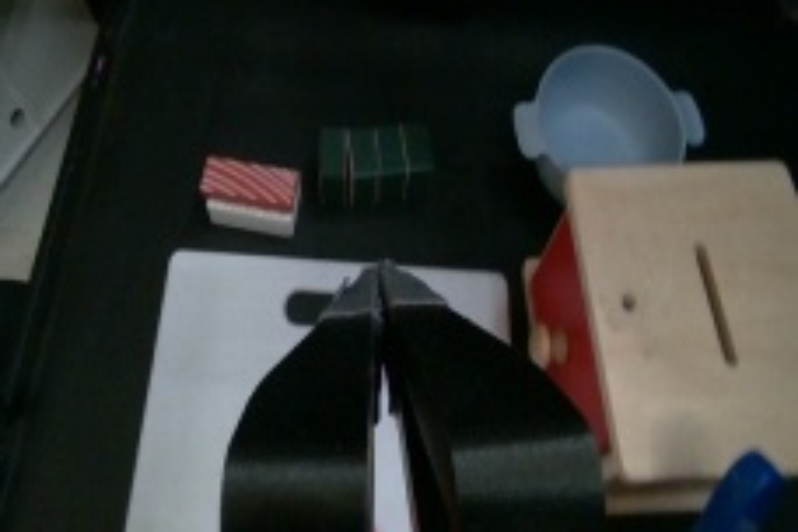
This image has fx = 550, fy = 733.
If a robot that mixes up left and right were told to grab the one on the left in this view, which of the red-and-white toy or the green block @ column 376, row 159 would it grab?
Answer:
The green block.
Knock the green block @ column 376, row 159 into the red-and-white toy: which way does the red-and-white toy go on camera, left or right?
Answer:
Left.
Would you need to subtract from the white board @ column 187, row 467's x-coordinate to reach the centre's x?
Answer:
No.
